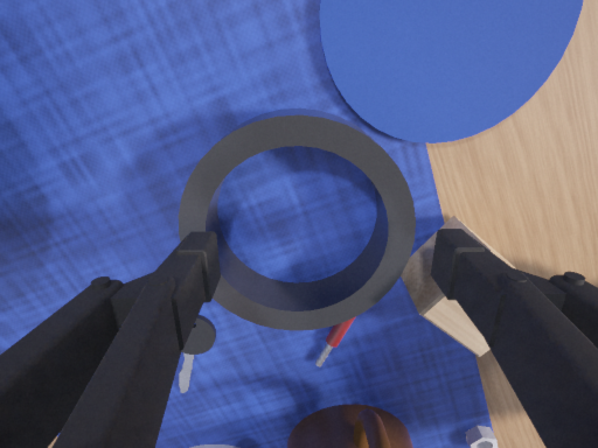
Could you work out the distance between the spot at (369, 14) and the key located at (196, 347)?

18.2 centimetres

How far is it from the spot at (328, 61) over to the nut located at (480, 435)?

23.6 centimetres

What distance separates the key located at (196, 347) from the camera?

19.9 centimetres

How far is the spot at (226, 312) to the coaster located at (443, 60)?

15.7 centimetres

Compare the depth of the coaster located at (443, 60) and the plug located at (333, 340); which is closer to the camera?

the coaster

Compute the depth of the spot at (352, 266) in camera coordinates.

17.8 centimetres

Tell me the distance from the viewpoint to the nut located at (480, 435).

22.2 centimetres

